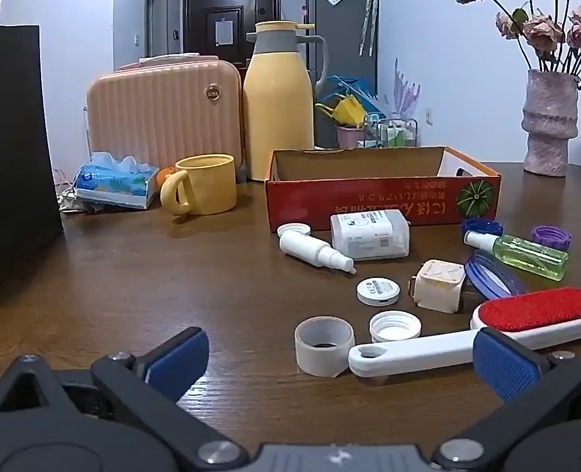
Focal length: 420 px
Pixel (258, 282) appears at a camera distance of 0.434m.
The distance between the lens and pixel (74, 157) is 2.790m.
The scene depth at pixel (404, 333) is 0.310m.
The actual distance between pixel (258, 282) and pixel (393, 271) is close to 0.145m.
